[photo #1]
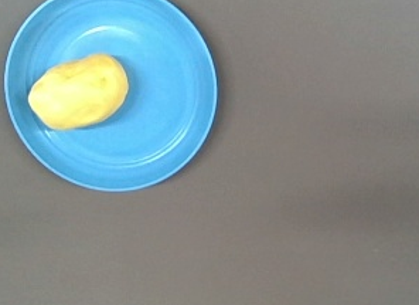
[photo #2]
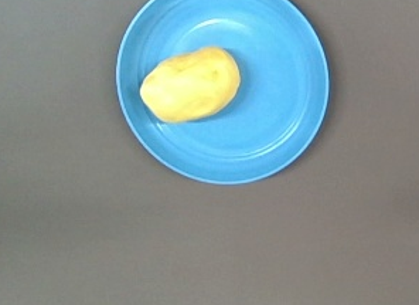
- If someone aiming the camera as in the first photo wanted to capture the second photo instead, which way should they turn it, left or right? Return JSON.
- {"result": "left"}
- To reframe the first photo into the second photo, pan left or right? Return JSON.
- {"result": "left"}
